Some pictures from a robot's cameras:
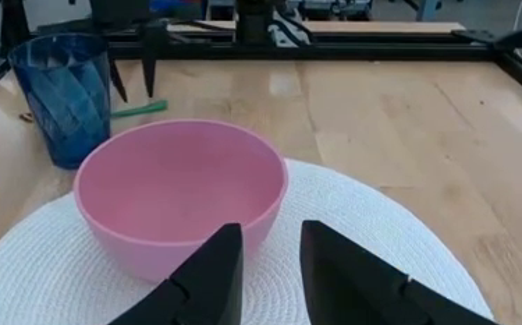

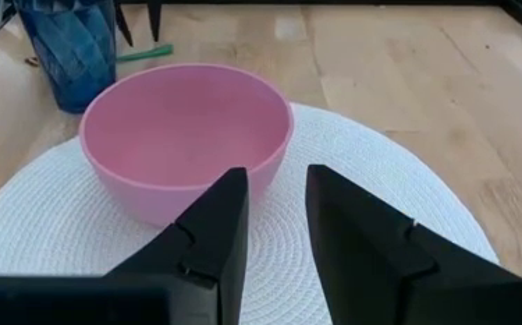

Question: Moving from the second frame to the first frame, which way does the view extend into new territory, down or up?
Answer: up

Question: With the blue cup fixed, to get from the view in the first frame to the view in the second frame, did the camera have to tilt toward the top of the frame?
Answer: no

